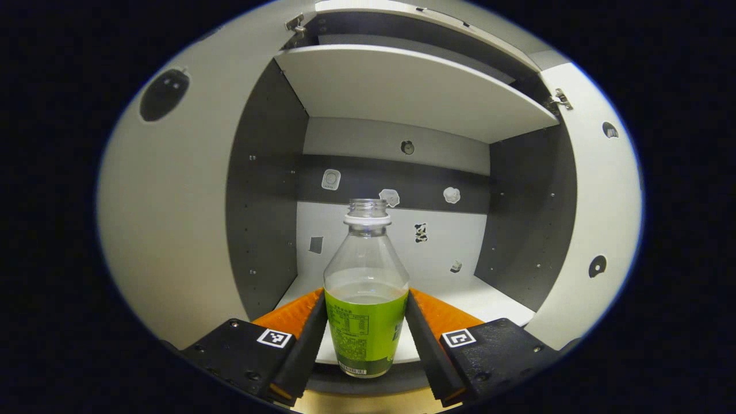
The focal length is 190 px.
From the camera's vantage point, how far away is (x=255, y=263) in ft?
0.613

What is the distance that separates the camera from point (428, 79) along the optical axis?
19.6cm

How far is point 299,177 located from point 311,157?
0.056 m

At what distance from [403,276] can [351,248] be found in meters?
0.043

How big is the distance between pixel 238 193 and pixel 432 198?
366mm

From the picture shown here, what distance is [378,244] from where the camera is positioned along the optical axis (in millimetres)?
116

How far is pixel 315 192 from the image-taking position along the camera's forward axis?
1.237 feet

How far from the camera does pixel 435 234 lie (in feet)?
1.317

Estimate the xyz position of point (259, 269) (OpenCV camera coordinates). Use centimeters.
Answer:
(-14.1, 9.0, 19.9)

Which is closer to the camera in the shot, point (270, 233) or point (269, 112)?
point (269, 112)

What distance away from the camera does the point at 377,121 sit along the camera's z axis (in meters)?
0.374

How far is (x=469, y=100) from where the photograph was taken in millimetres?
228

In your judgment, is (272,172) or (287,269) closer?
(272,172)

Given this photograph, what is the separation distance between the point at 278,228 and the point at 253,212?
0.096 meters

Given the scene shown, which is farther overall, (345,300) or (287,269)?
(287,269)

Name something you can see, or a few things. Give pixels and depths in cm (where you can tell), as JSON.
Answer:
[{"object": "clear uncapped bottle", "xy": [365, 310]}, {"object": "back wall", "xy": [391, 198], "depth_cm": 38.6}]

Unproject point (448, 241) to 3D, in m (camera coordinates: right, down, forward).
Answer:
(0.196, 0.087, 0.406)

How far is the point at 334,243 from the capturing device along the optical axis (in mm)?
386
